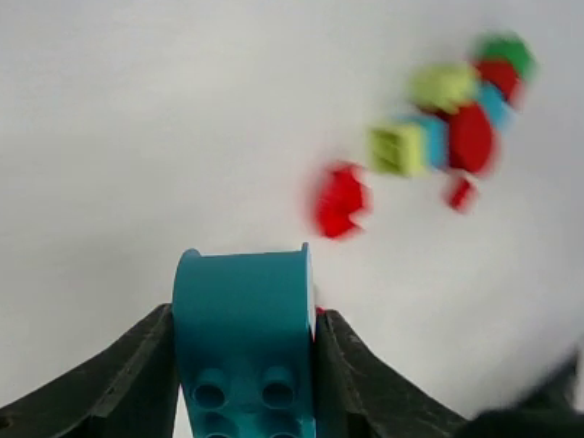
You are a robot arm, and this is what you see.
**ok so the spot at (242,321) and the spot at (148,48), which one is further away from the camera in this shot
A) the spot at (242,321)
B) the spot at (148,48)**
B) the spot at (148,48)

**Tell me how far into the scene the spot at (186,36) sits, measured from the camera.
A) 30 centimeters
B) 20 centimeters**
A) 30 centimeters

**How much further away from here is the spot at (138,267) than the spot at (47,173)?
A) 1 centimeter
B) 2 centimeters
C) 4 centimeters**
C) 4 centimeters

**Estimate the camera's range to the spot at (132,299).
A) 30 centimeters
B) 14 centimeters
C) 138 centimeters
D) 65 centimeters**
A) 30 centimeters

**Please report the distance between the lens and the spot at (583,134).
A) 59 centimeters
B) 31 centimeters
C) 113 centimeters**
A) 59 centimeters

**Not the pixel distance, the real one: how far is the spot at (186,36) from the spot at (132,299)?
A) 26 centimeters
B) 14 centimeters**
B) 14 centimeters

**I want to know how far the spot at (138,267) is from the spot at (47,173).
A) 4 centimeters
B) 3 centimeters
C) 2 centimeters
D) 7 centimeters**
D) 7 centimeters

